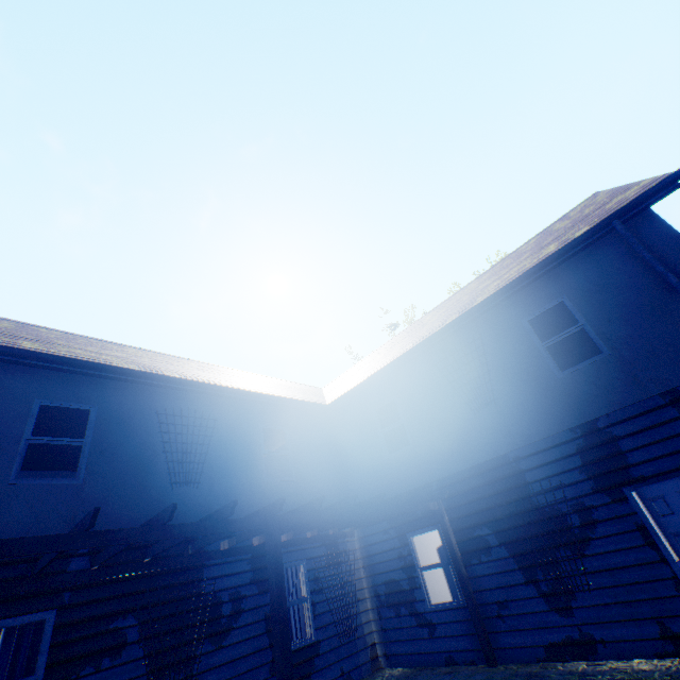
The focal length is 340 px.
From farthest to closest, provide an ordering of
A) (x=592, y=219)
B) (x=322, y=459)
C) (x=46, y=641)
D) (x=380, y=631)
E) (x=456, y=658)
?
1. (x=322, y=459)
2. (x=380, y=631)
3. (x=592, y=219)
4. (x=456, y=658)
5. (x=46, y=641)

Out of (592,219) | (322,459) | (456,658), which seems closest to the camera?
(456,658)

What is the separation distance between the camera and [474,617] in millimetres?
7062

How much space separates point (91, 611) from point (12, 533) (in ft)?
5.93

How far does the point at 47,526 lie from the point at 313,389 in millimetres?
12795

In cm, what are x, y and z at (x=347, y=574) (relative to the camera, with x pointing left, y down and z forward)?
(-22, 633, 919)

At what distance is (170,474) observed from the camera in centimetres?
752

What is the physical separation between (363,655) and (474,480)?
5.09m

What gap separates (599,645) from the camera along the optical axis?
5.78 meters

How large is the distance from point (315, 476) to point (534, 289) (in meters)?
7.85

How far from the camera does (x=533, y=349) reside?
776 cm

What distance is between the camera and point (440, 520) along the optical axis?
8094 millimetres

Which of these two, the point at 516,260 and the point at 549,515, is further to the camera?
the point at 516,260

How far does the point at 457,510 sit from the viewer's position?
8.05m

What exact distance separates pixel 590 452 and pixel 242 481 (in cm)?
769

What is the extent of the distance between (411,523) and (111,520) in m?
6.76

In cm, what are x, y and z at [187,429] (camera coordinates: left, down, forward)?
(373, 220, 832)

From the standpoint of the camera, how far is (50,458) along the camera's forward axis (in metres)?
10.3

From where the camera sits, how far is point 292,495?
30.7 feet

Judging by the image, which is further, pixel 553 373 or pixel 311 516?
pixel 553 373

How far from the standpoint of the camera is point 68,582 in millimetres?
5574

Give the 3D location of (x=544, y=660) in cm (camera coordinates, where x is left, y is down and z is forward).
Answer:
(-375, 588, 624)
